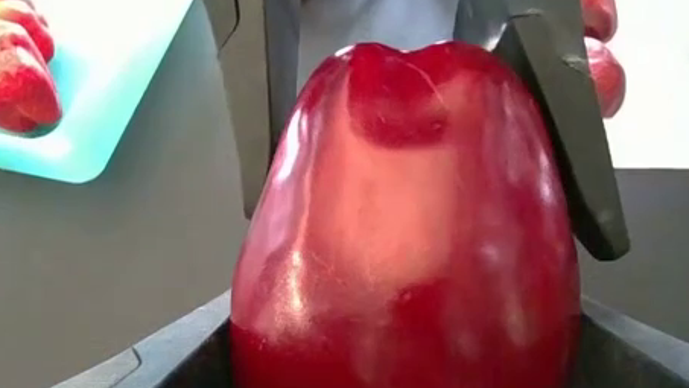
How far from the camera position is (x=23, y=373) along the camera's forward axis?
309 millimetres

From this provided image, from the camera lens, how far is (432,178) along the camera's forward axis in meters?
0.08

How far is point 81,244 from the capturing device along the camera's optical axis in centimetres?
35.5

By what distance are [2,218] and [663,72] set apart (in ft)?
1.76

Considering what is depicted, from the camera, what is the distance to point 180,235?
0.35m

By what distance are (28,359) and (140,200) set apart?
0.13 m

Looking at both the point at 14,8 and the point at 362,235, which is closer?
the point at 362,235

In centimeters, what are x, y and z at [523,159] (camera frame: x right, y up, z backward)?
(3.0, 0.6, -8.2)

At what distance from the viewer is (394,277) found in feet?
0.24

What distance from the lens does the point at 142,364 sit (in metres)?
0.07

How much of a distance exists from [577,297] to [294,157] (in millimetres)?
55

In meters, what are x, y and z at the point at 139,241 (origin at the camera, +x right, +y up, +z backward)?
(-0.146, -0.034, -0.354)

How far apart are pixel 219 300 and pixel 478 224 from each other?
2.02 inches

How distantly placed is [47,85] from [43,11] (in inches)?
5.90

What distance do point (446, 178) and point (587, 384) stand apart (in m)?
0.05

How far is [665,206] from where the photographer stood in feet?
1.14

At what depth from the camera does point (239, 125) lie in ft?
0.33

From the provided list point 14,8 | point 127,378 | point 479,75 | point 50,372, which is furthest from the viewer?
point 14,8

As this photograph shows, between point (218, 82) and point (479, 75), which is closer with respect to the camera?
point (479, 75)

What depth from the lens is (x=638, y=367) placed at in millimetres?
70

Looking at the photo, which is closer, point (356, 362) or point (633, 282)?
point (356, 362)

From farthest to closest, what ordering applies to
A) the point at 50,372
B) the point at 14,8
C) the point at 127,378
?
the point at 14,8
the point at 50,372
the point at 127,378

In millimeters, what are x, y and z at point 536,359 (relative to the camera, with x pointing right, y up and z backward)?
(30, -26, -74)
